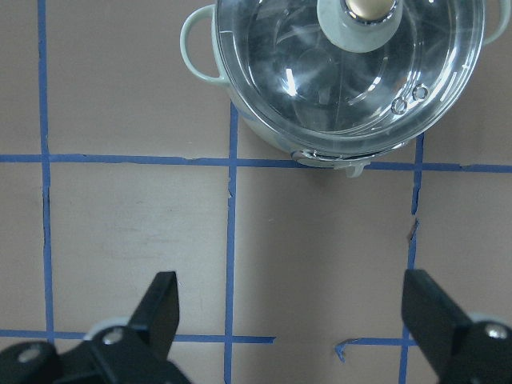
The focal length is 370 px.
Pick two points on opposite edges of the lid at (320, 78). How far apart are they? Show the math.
Real size ≈ 21.1 cm
Opposite edges: (230, 78), (468, 78)
Apparent size = 468 - 230 = 238 px
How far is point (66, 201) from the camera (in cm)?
48.4
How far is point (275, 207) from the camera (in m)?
0.49
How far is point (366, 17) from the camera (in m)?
0.27
